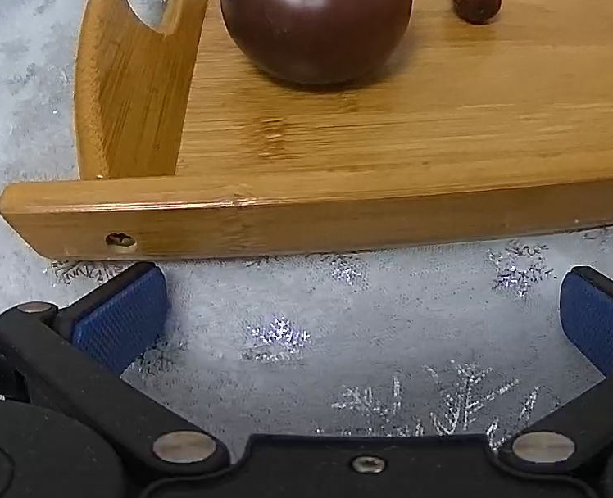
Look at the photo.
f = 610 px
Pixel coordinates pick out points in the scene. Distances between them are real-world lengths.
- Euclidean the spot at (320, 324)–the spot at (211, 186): 4.5 centimeters
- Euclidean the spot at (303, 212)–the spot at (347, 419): 5.2 centimeters
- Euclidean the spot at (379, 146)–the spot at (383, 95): 2.5 centimeters
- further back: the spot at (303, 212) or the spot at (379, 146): the spot at (379, 146)
